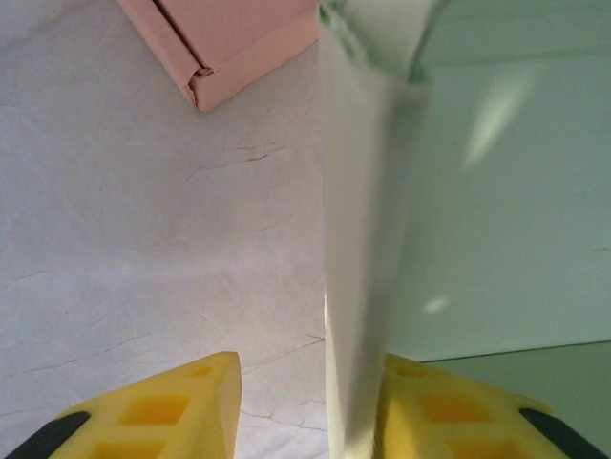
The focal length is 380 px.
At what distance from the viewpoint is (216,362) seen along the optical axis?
0.082 metres

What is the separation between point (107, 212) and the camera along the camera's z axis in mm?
135

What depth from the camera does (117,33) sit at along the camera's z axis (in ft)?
0.423

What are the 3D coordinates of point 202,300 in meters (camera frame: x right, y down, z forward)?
(-0.038, 0.027, 0.147)

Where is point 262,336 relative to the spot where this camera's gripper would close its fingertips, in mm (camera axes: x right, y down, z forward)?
(-16, 8, 61)

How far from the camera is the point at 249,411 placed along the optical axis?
0.513ft

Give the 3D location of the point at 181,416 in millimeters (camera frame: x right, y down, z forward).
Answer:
(-20, 31, 63)

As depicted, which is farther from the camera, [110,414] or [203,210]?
[203,210]

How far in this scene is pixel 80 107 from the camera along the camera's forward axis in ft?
0.423

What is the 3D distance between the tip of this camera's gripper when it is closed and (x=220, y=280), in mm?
65

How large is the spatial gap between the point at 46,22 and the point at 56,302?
0.314ft

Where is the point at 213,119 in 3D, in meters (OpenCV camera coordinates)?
(-0.032, -0.042, 0.140)

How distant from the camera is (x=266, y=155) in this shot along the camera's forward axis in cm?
14.6

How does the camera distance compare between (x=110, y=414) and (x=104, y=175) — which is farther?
(x=104, y=175)

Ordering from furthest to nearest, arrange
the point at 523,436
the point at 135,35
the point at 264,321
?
the point at 264,321 → the point at 135,35 → the point at 523,436

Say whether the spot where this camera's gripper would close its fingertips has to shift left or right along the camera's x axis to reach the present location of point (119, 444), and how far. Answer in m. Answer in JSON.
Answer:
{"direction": "left", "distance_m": 0.029}

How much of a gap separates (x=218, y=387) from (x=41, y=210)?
0.333 feet

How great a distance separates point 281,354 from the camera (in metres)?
0.157

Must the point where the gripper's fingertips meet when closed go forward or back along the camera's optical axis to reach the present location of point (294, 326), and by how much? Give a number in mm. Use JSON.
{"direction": "forward", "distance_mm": 64}

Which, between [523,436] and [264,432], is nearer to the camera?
[523,436]

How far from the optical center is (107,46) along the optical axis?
129mm

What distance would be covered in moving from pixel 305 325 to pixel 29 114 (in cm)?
12.7

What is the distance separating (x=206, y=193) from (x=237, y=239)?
0.021 m

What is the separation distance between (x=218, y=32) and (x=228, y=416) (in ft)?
0.308

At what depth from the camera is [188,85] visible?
0.357 ft

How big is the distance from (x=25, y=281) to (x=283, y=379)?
10.4cm

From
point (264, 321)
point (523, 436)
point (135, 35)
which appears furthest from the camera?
point (264, 321)
